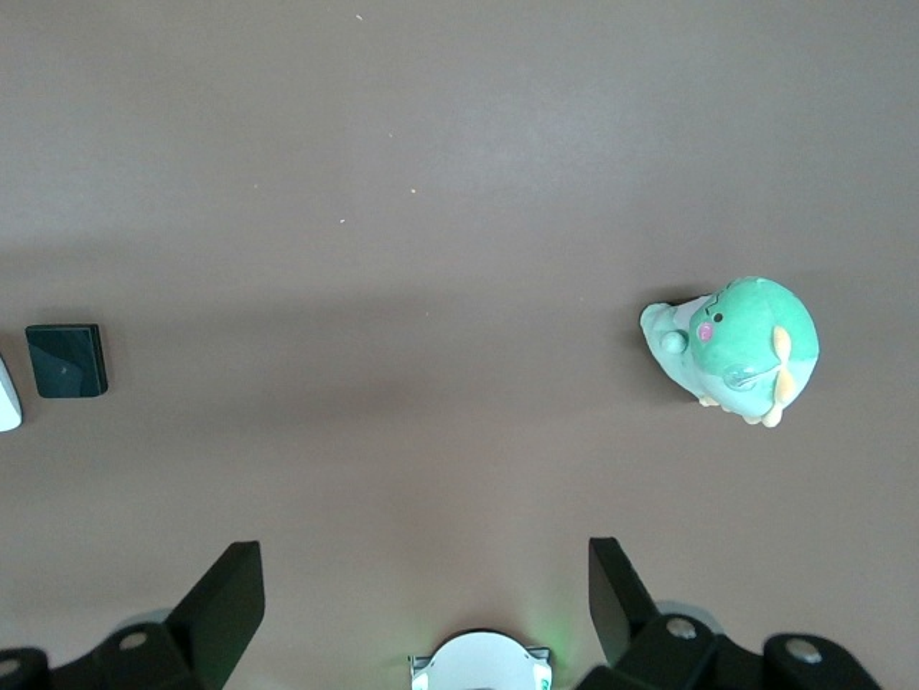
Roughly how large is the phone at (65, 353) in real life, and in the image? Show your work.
True size ≈ 8.4 cm
Endpoints: (64, 325), (67, 397)
Size in pixels = sqrt((67 - 64)^2 + (397 - 325)^2) = 72 px
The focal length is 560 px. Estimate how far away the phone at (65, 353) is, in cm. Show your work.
Distance from the camera = focal length * true size / size in pixels = 560 * 8.4 / 72 = 65.3 cm
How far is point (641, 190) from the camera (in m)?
0.597
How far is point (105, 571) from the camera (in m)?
0.707
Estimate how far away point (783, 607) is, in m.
0.731
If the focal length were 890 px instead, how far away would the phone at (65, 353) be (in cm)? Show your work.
Distance from the camera = focal length * true size / size in pixels = 890 * 8.4 / 72 = 103.8 cm
